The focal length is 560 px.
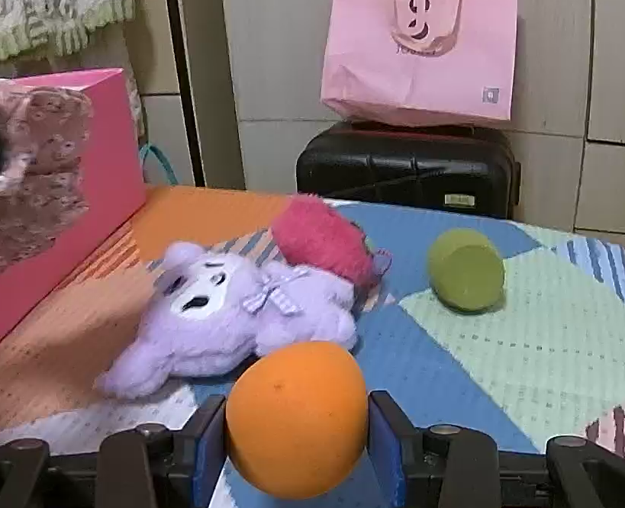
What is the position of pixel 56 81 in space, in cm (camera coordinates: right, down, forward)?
(-20.2, -13.9, 40.6)

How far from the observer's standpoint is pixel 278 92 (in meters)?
1.111

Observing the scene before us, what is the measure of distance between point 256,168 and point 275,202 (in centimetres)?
80.0

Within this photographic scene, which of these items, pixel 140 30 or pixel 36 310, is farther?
pixel 140 30

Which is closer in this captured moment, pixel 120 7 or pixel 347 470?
pixel 347 470

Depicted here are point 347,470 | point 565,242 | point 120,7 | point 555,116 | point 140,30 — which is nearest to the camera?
point 347,470

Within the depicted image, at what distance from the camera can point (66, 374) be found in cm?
26.8

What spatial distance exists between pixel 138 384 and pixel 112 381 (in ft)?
0.041

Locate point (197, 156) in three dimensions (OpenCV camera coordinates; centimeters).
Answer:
(-20.3, -17.3, 98.5)

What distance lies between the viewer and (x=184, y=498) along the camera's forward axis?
99 millimetres

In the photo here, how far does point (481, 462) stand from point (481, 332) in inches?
7.90

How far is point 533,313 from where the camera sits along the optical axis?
29.3 cm

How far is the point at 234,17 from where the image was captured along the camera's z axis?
1057 mm

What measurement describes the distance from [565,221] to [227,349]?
0.994 m

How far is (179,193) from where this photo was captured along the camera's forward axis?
458 mm

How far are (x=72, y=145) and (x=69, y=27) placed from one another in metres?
1.063

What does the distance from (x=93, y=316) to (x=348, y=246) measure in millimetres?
151

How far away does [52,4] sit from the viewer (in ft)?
3.311

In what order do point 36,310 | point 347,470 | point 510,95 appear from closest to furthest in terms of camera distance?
point 347,470 → point 36,310 → point 510,95

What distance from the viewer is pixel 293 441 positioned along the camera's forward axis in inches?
4.88

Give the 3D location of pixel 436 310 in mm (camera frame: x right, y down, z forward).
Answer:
(66, 30, 299)

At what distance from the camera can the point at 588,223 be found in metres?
1.059

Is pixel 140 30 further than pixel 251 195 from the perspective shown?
Yes
